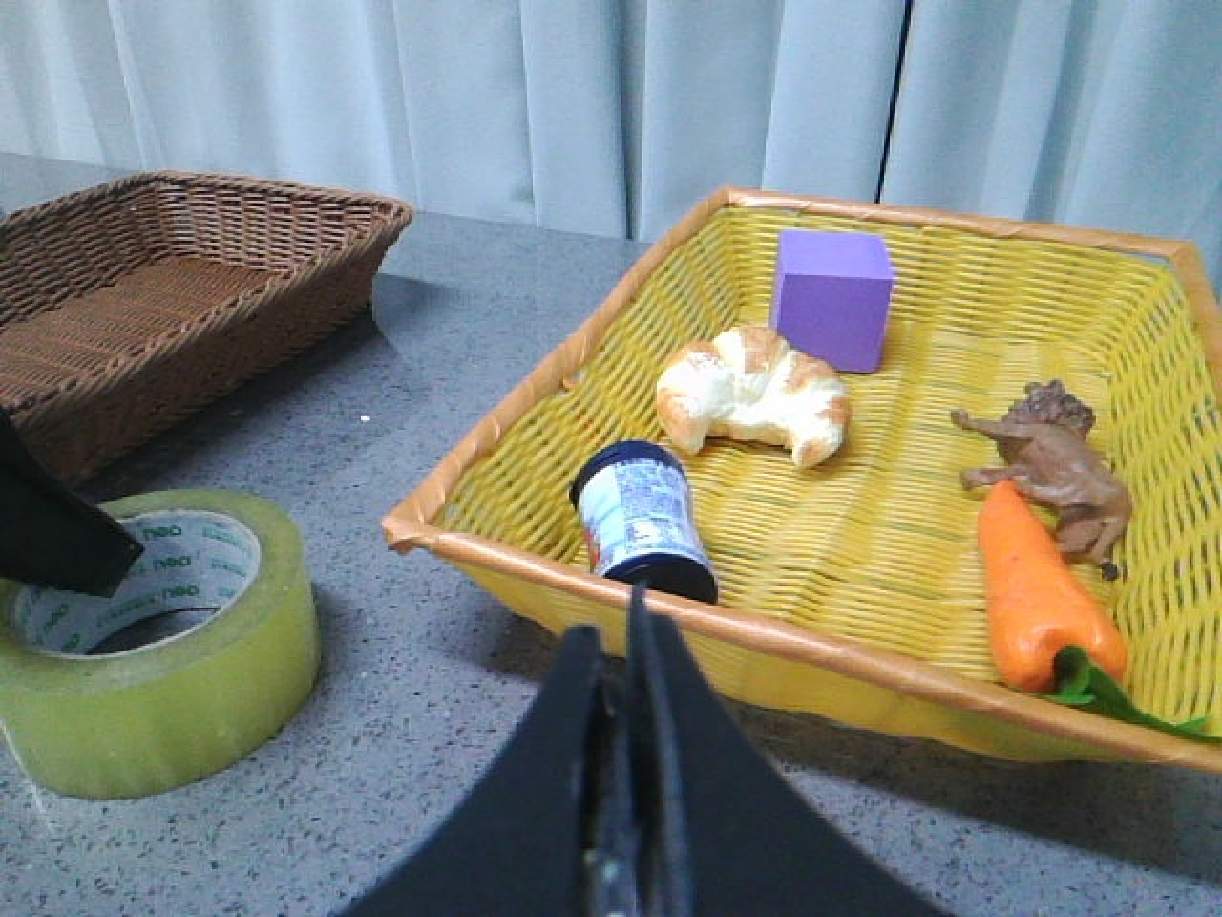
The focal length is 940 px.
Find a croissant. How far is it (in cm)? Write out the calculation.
Position in the image: (749, 392)
Opposite edges: (658, 380), (848, 408)
Span in the image = sqrt((848 - 658)^2 + (408 - 380)^2) = 192 px
True span ≈ 9.4 cm
Depth = focal length * true span / span in the image = 940 * 9.4 / 192 = 46.0 cm
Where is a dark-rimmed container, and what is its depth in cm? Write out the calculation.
Position in the image: (640, 522)
Opposite edges: (588, 545), (692, 514)
Span in the image = sqrt((692 - 588)^2 + (545 - 514)^2) = 109 px
True span ≈ 4.1 cm
Depth = focal length * true span / span in the image = 940 * 4.1 / 109 = 35.4 cm
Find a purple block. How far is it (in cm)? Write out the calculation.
Position in the image: (835, 298)
Opposite edges: (773, 295), (889, 305)
Span in the image = sqrt((889 - 773)^2 + (305 - 295)^2) = 116 px
True span ≈ 6.3 cm
Depth = focal length * true span / span in the image = 940 * 6.3 / 116 = 51.1 cm
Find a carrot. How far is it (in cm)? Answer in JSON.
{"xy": [1032, 583], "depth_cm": 33.7}
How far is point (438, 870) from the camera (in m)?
0.067
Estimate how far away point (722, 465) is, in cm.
46.8
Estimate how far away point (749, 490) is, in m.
0.452
